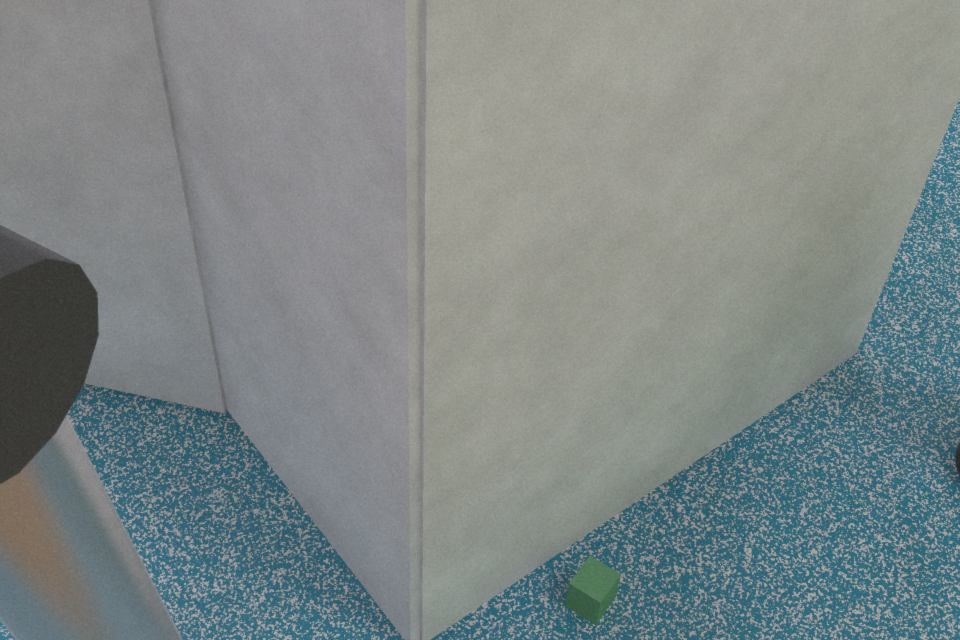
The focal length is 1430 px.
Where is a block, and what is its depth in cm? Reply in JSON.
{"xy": [592, 590], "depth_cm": 99.0}
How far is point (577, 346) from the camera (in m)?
0.836
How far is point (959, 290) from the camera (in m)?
1.215
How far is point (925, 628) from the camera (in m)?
1.019
